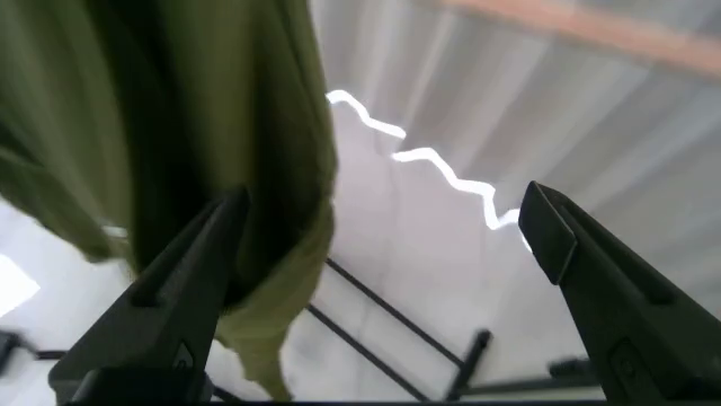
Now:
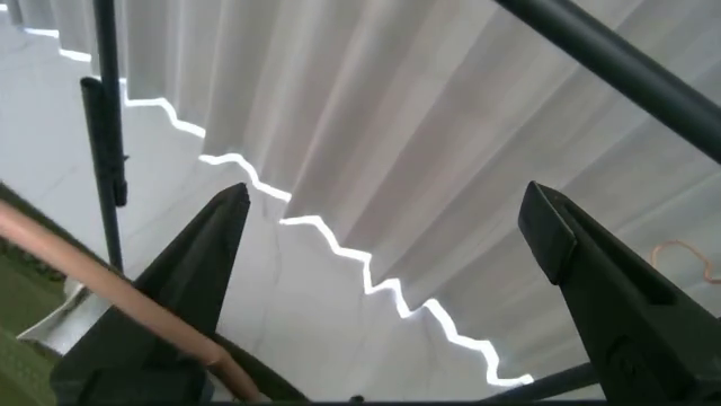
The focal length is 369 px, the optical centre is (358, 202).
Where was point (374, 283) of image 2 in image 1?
[499, 216]
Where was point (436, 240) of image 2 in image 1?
[574, 165]
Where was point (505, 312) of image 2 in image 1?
[663, 246]
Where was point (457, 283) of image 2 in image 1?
[600, 214]
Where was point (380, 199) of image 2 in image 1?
[504, 122]
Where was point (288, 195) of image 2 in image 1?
[403, 133]
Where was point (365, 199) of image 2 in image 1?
[486, 124]
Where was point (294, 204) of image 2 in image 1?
[408, 140]
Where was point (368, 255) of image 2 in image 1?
[491, 188]
